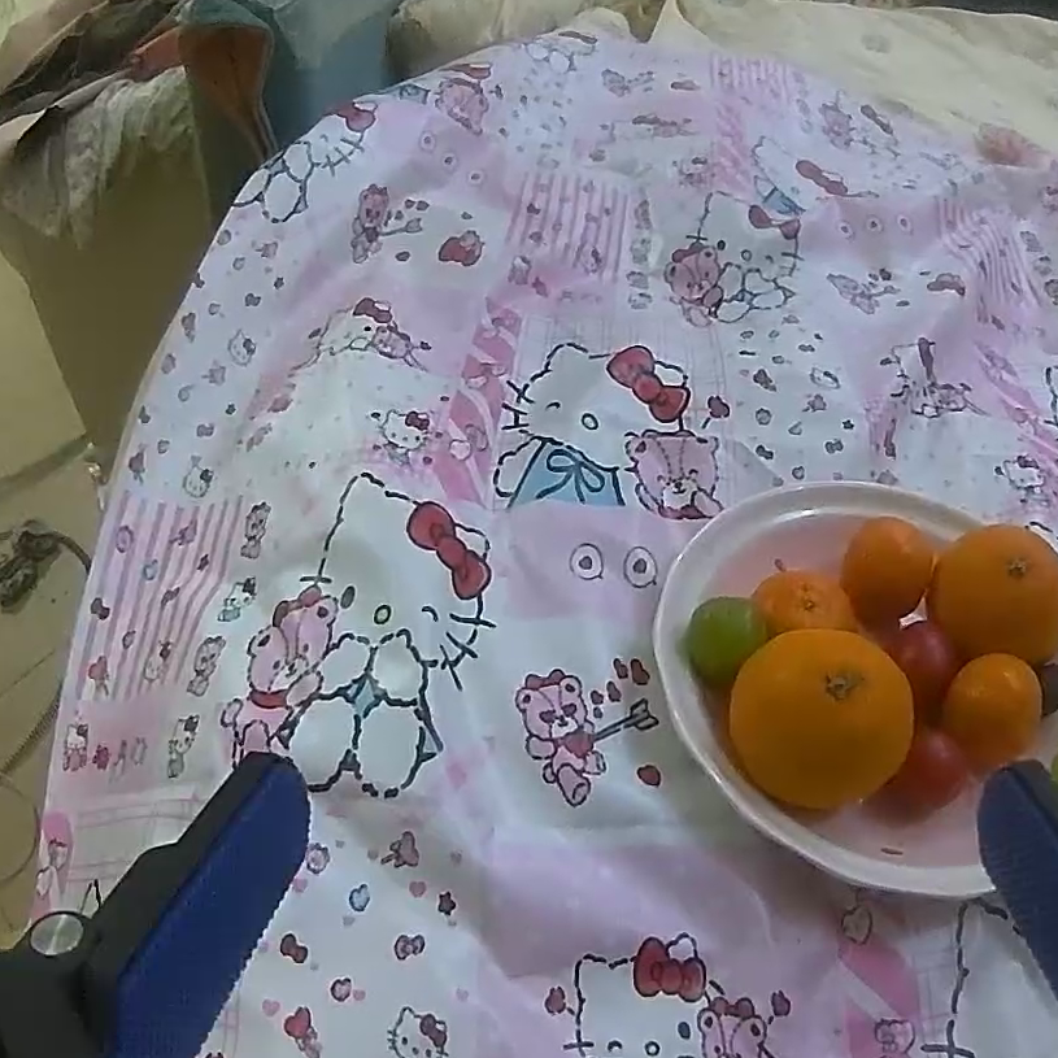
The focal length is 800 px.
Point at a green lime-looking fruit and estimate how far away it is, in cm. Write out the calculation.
Pixel: (723, 640)
Edges: (692, 672), (750, 600)
Size in the image = sqrt((750 - 692)^2 + (672 - 600)^2) = 92 px
True size: about 3.4 cm
Distance from the camera = focal length * true size / size in the image = 800 * 3.4 / 92 = 29.6 cm
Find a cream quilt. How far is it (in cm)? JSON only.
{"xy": [959, 52], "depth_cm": 106.2}
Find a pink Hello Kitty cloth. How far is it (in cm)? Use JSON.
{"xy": [505, 325], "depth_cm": 44.7}
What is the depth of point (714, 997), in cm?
22.3
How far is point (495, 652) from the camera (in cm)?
29.0
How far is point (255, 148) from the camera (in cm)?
41.7
